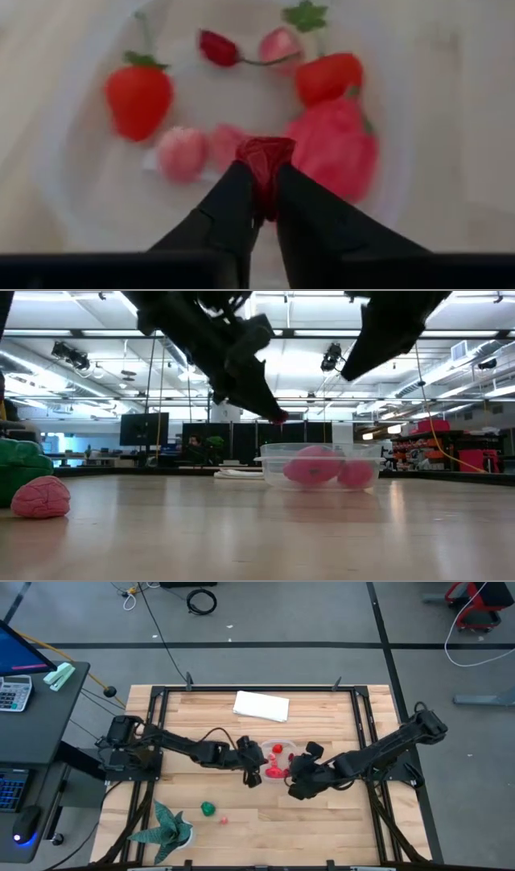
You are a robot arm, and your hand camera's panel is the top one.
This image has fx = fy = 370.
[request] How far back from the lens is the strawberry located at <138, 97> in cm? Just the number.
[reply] 19.7
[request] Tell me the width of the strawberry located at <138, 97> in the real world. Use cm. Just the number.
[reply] 3.7
